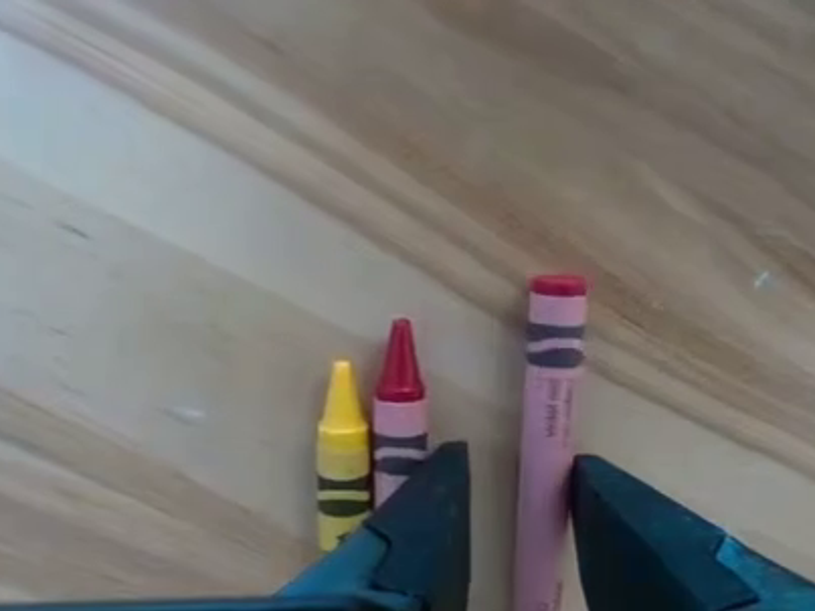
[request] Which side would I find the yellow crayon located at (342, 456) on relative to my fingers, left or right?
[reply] Left.
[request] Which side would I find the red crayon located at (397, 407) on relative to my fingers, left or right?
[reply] Left.
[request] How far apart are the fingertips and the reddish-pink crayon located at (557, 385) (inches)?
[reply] 0.7 in.
